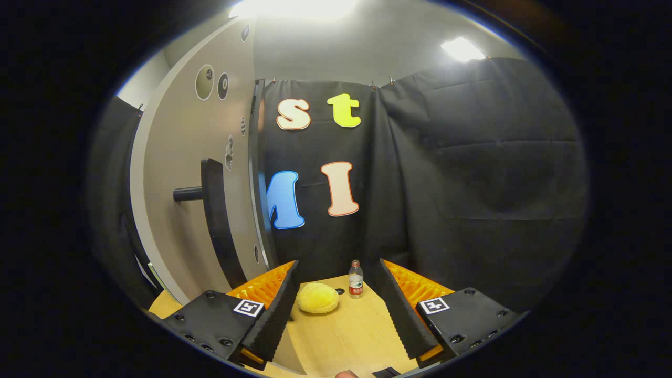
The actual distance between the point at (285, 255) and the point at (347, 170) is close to 0.600 m.
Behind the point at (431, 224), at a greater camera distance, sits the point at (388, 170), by 0.123 m.
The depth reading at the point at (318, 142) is 0.837 m.
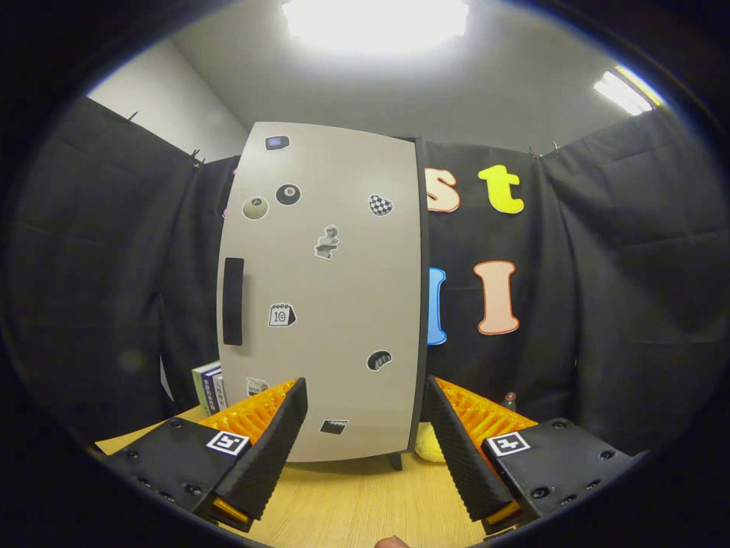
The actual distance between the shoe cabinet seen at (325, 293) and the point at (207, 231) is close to 0.894 m.
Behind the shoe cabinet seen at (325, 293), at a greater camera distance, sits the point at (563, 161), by 0.389 m.
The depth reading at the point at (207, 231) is 0.909 m.
